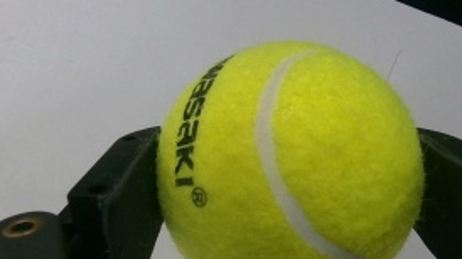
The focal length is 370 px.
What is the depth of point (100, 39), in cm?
22.9
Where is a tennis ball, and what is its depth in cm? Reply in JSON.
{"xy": [289, 158], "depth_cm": 7.3}
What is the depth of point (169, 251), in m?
0.165
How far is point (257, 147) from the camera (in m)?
0.074
